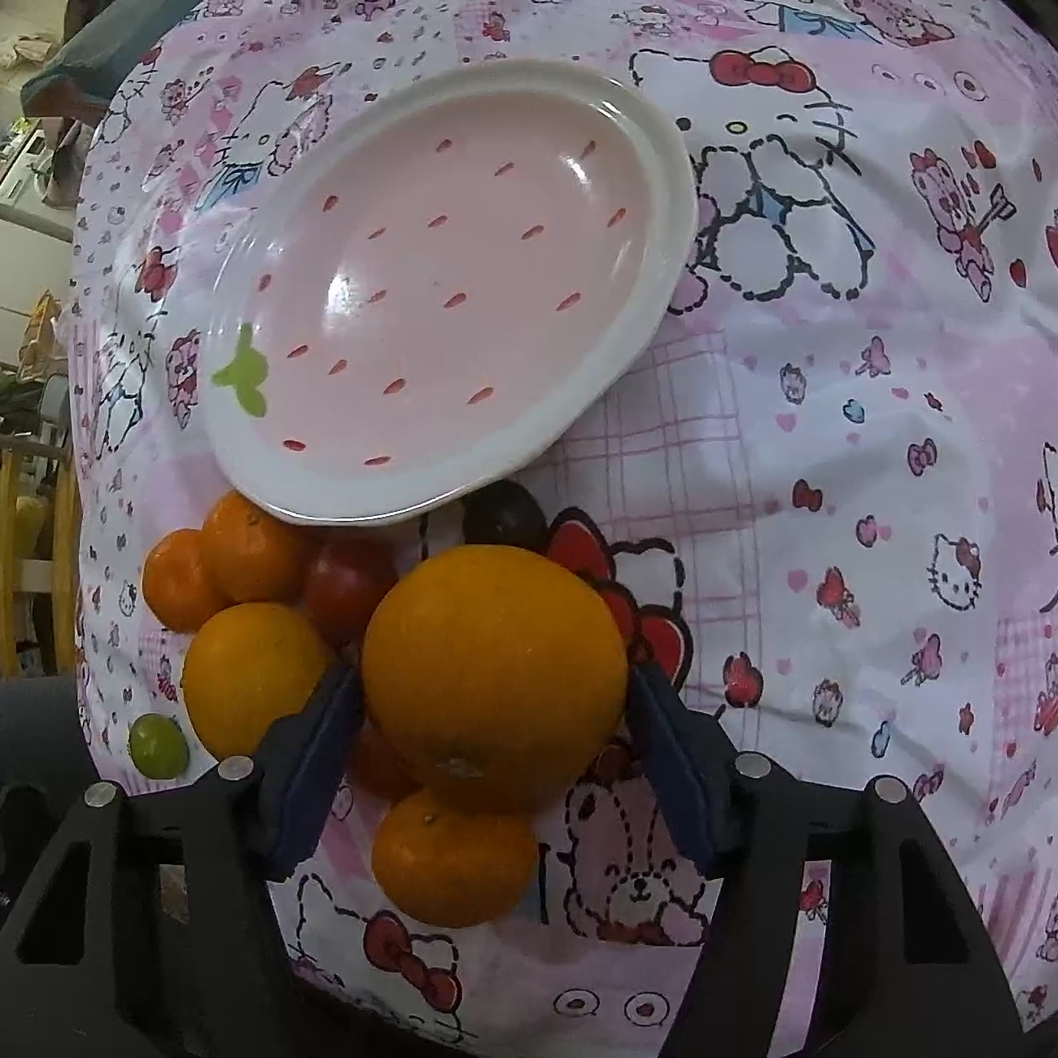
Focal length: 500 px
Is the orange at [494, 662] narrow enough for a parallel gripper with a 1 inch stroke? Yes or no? no
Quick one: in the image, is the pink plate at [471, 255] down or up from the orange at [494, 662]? up
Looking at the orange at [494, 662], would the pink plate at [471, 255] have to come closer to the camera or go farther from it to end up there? closer
